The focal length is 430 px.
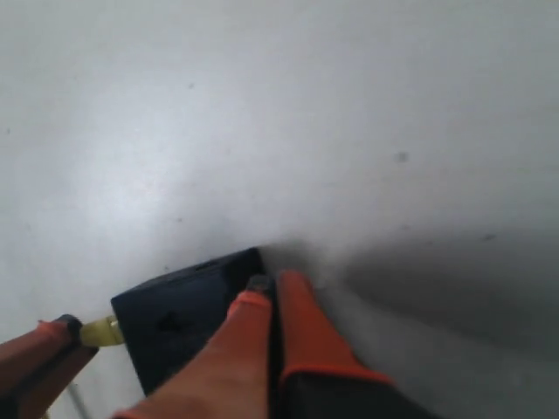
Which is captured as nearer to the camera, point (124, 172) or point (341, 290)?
point (341, 290)

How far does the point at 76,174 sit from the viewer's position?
0.201 m

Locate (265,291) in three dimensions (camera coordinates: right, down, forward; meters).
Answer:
(-0.003, 0.024, 0.101)

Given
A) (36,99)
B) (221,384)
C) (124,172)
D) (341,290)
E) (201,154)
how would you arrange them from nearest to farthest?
(221,384) → (341,290) → (201,154) → (124,172) → (36,99)

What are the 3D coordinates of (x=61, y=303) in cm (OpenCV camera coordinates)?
(-11.1, 5.8, 22.3)

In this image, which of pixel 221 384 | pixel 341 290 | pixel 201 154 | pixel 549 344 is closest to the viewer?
pixel 221 384

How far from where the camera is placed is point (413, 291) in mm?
128

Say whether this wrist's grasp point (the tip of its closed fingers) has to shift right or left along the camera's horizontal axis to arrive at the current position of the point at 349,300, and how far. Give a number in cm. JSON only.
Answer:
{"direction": "right", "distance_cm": 2.4}

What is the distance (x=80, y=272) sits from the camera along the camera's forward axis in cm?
21.1

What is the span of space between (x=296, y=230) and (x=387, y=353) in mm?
48

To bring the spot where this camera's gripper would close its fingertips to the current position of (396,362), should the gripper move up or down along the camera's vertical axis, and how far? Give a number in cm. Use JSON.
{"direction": "down", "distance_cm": 2.1}

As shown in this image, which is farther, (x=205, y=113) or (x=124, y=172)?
(x=124, y=172)

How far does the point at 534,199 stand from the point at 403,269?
4.0cm

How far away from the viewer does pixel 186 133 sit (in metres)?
0.163

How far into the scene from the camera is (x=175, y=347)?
144 mm

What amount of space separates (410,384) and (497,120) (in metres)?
0.082

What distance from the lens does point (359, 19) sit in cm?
12.3

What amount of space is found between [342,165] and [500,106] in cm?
4.5

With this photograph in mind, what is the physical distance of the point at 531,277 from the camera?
0.366ft

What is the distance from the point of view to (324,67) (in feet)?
0.428

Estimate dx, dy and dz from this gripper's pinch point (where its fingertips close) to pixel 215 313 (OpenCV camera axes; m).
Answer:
(-0.019, 0.006, 0.013)

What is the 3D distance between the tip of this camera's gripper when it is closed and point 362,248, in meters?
0.033

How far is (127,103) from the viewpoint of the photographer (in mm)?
177

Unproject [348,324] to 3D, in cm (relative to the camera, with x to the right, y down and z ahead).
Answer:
(2.3, 4.4, 14.1)

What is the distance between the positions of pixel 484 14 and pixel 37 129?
0.650ft

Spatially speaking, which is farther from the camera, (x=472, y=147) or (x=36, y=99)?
(x=36, y=99)

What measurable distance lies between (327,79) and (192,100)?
0.054 metres
